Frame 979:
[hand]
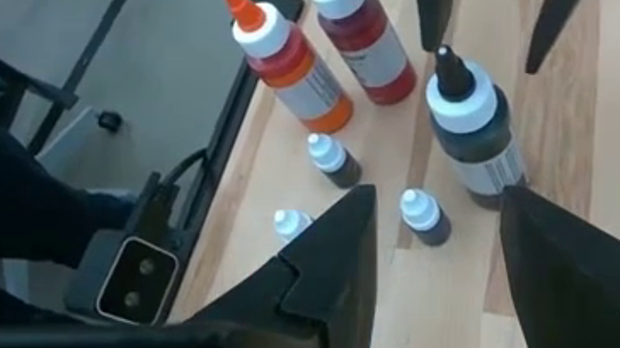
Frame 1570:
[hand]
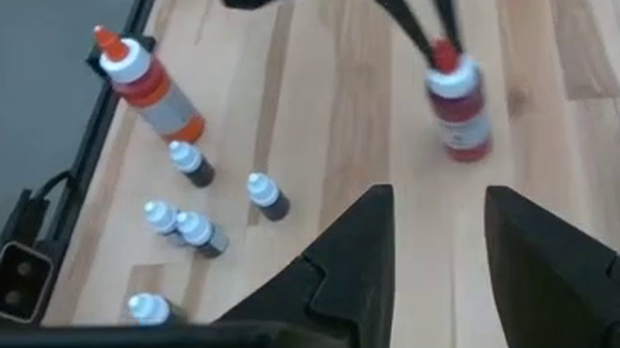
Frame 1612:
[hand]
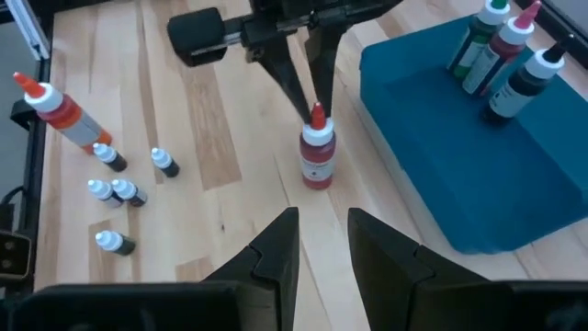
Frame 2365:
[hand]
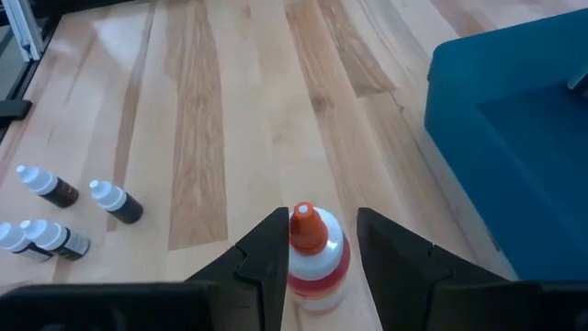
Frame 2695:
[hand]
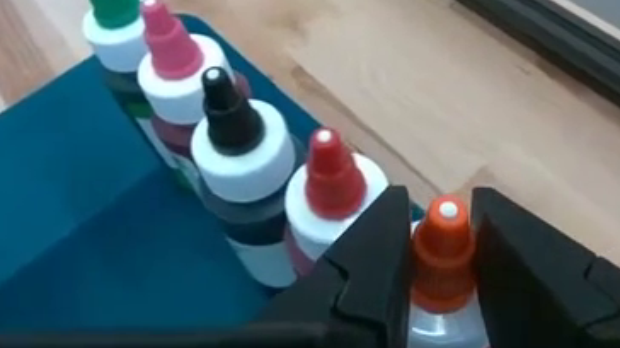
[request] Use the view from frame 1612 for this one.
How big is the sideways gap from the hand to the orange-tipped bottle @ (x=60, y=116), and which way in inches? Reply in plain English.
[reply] Lining my fingers up with the orange-tipped bottle @ (x=60, y=116) takes a sideways move of 10.0 inches left.
